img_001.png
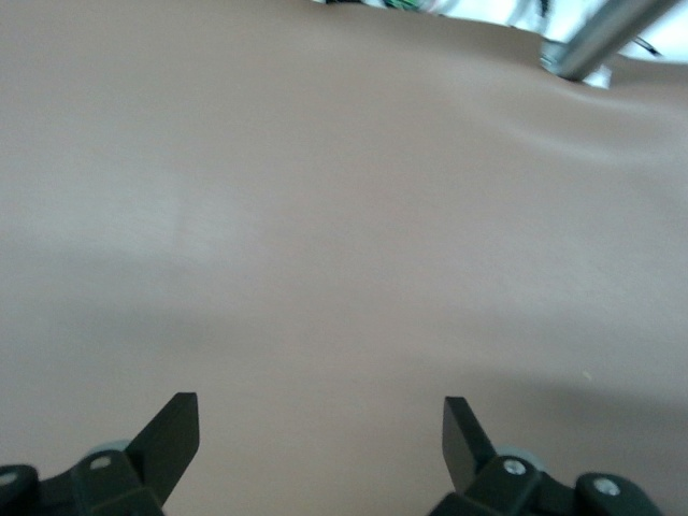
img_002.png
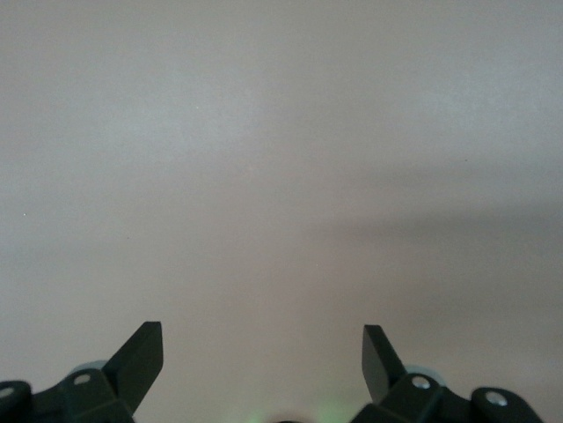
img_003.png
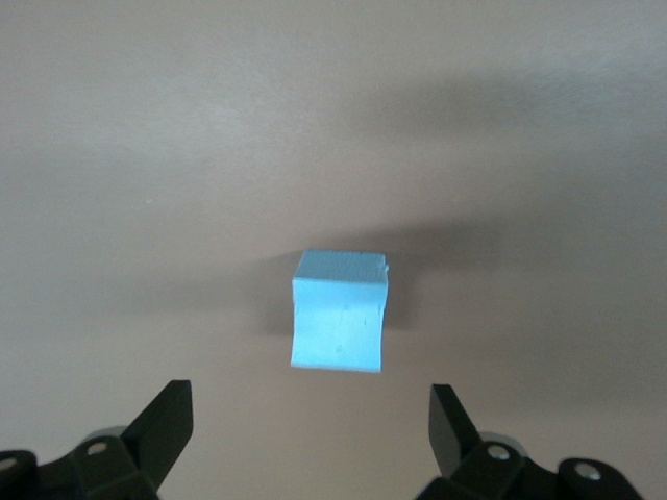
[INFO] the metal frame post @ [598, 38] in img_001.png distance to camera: 40.4 cm
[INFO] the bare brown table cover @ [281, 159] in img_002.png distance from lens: 58.9 cm
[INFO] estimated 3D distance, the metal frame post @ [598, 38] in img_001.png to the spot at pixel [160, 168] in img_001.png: 47.7 cm
